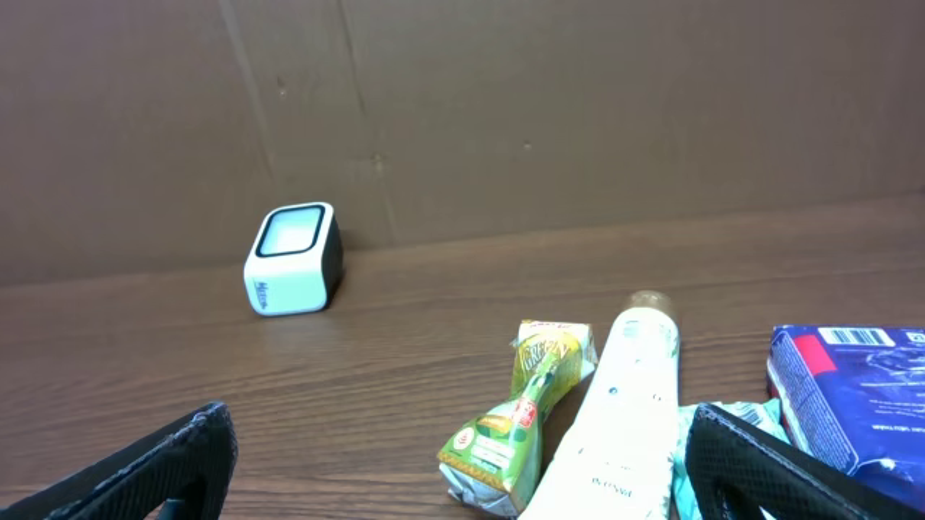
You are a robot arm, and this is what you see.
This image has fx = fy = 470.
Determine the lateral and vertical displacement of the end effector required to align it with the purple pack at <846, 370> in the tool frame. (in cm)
right 21.3 / down 9.2

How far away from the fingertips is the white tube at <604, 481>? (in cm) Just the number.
19.5

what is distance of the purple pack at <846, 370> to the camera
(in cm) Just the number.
25.6

